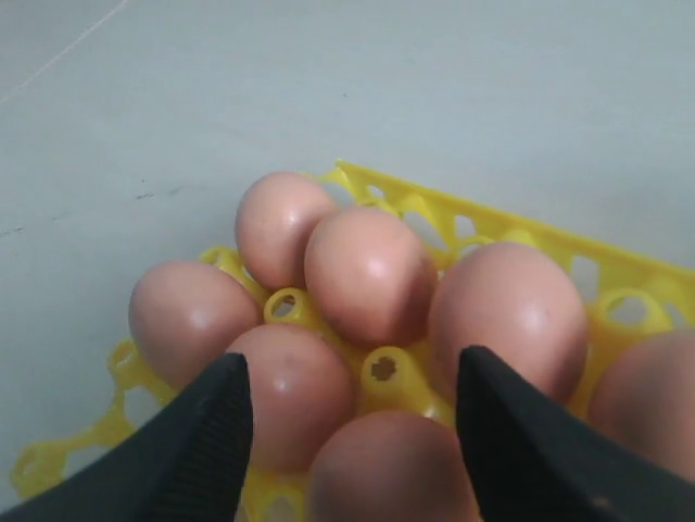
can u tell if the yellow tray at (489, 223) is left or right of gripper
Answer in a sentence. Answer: With the gripper as reference, the yellow tray at (489, 223) sits to the right.
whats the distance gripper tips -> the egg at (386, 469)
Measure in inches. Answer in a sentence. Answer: From the end effector fingertips to the egg at (386, 469) it is 0.7 inches.
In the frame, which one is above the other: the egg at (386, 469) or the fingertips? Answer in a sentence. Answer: The fingertips appear above the egg at (386, 469) in the frame.
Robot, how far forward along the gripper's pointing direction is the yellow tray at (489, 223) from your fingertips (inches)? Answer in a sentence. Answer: The yellow tray at (489, 223) lies ahead of the gripper tips, along the gripper axis, by 3.3 inches.
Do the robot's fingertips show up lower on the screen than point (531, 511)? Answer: No.
